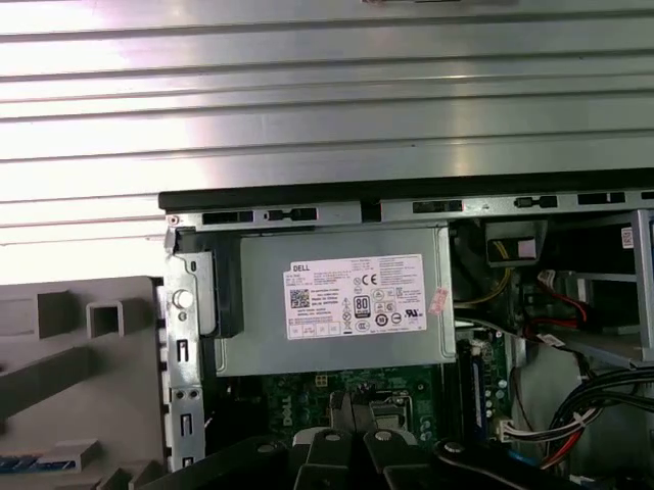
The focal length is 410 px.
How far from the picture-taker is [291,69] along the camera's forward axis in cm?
38.4

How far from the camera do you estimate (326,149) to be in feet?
1.26

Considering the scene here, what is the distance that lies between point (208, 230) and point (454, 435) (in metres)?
0.29

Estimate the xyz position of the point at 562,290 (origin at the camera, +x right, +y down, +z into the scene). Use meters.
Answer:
(0.185, 0.031, 0.314)

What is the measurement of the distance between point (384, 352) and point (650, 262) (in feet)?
0.51

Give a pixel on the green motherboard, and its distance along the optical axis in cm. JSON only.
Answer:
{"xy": [317, 393], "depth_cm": 36.3}

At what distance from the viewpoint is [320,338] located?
8.81 inches

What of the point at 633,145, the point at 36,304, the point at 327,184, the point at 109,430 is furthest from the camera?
the point at 633,145

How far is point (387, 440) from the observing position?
116mm

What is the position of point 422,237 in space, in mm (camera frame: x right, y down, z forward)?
(54, -7, 226)

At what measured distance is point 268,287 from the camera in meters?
0.22

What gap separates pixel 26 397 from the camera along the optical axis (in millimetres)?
287

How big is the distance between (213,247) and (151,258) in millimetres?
195

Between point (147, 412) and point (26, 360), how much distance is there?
12.1 cm

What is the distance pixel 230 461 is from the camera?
9.9 centimetres

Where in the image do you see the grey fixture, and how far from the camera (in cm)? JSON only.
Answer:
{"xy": [61, 336], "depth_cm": 36.8}

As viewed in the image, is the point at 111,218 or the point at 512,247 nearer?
the point at 512,247

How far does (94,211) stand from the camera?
378 mm

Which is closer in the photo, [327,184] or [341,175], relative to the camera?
[327,184]
